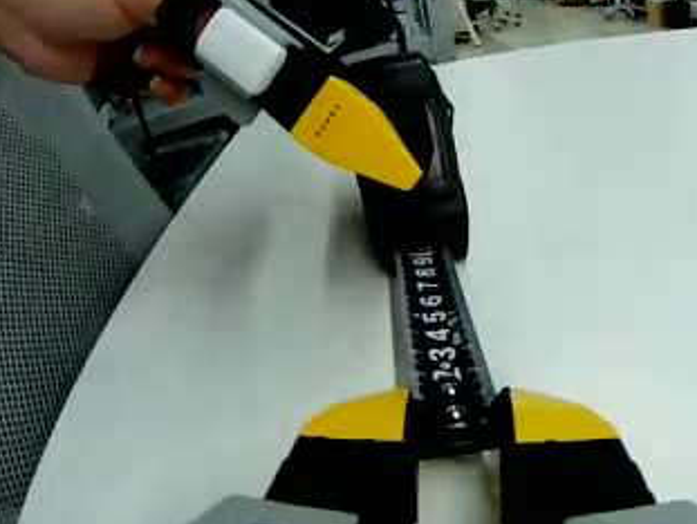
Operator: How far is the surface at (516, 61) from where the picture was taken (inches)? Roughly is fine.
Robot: ~19 in
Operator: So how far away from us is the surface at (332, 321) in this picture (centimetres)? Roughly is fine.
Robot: ~20 cm
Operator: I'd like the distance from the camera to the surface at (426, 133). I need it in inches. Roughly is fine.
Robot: ~7 in
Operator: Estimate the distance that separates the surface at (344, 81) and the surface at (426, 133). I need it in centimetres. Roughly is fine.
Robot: ~4 cm
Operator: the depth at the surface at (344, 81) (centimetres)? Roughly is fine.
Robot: ~17 cm
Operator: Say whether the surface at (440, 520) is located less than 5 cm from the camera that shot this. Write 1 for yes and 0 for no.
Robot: 0
